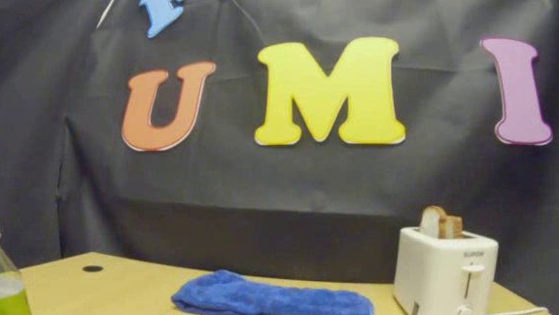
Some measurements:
Prompt: Camera-to-point (109, 177) range?
Response: From where the picture was taken, point (109, 177) is about 89.4 centimetres away.

Prompt: How far is point (224, 237) from where the picture was taken?
Response: Relative to the camera, point (224, 237) sits at a depth of 74.9 centimetres.

Prompt: Give the depth of point (281, 303) relative to the camera.
Response: Measured from the camera, point (281, 303) is 43.9 centimetres away.

Prompt: Estimate the real-world distance between point (224, 237) and point (271, 9).
Response: Point (224, 237) and point (271, 9) sit about 77.9 centimetres from each other.

Prompt: Can you tell me which is farther away, point (482, 286) or point (493, 170)?
Response: Between point (482, 286) and point (493, 170), the greater distance from the camera belongs to point (493, 170).

Prompt: From the camera, how far is point (271, 9)?
Response: The camera depth at point (271, 9) is 87.8 centimetres.

